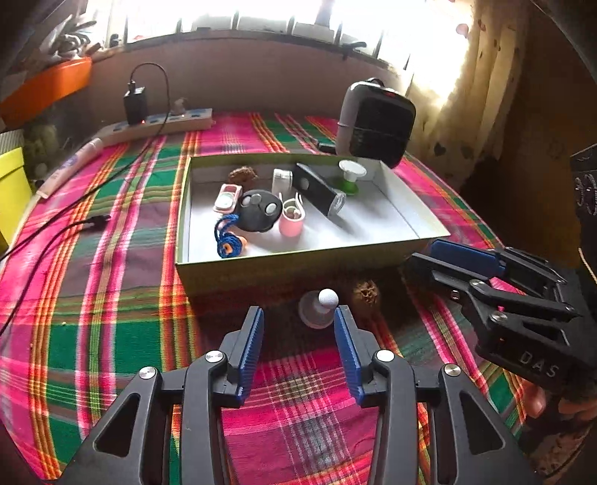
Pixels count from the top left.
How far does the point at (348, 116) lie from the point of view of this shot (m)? 0.279 m.
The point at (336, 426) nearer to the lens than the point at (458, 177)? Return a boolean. True
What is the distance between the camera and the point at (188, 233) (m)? 0.174 m.
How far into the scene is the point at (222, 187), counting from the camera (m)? 0.197 m.
